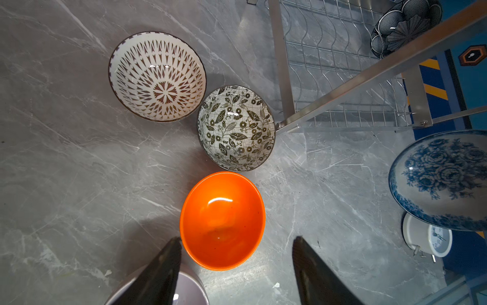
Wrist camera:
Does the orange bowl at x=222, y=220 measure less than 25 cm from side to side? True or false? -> true
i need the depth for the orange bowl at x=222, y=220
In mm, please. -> 255 mm
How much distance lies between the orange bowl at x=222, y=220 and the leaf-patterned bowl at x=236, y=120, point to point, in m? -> 0.15 m
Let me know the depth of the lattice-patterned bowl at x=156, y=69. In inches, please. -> 10 in
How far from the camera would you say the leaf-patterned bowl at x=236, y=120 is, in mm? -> 287 mm
